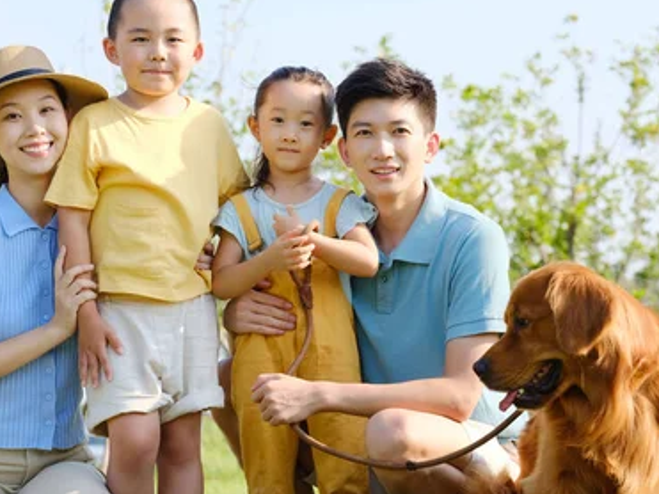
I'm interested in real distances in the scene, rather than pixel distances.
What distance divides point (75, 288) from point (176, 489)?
2.96 feet

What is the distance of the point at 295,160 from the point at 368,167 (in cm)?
28

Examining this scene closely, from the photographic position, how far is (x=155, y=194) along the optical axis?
4525 millimetres

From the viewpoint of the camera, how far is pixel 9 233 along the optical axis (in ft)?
15.2

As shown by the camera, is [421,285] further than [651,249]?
No

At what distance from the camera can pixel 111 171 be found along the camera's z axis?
4.51 m

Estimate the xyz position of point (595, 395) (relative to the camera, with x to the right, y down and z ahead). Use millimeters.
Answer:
(828, 461, 3772)

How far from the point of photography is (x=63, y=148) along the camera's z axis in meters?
4.67

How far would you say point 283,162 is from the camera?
15.1 ft

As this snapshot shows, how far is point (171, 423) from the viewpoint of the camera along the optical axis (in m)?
4.65

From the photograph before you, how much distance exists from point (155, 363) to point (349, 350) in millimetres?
727

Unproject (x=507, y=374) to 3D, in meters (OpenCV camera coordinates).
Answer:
(0.56, 0.40, 3.81)

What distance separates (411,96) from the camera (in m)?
4.64

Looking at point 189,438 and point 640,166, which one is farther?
point 640,166

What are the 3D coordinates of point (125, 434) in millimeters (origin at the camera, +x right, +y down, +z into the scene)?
(-746, 684, 4406)

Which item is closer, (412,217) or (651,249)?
(412,217)

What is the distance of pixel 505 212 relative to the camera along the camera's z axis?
1794 cm

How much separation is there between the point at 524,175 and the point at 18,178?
46.1 feet

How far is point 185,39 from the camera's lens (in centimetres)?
461

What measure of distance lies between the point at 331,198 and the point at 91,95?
3.48 ft

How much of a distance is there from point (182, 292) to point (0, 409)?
0.81m
